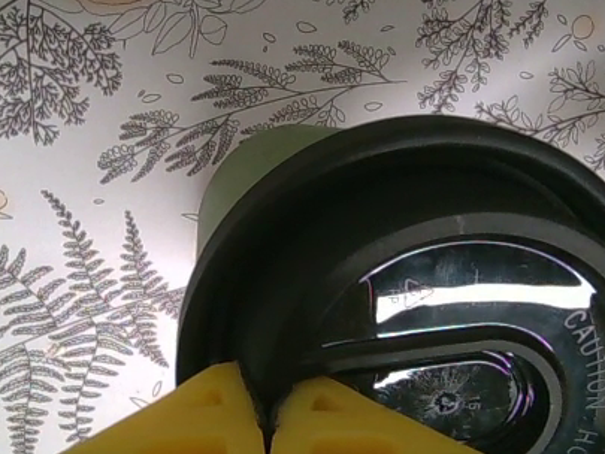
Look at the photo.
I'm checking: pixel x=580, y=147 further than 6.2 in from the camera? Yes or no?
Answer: yes
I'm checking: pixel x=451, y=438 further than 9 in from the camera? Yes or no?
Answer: no
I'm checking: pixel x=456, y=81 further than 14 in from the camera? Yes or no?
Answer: no
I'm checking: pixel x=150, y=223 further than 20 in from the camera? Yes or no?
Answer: no
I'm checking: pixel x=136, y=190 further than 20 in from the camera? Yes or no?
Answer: no
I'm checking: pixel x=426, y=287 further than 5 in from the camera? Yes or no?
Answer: no
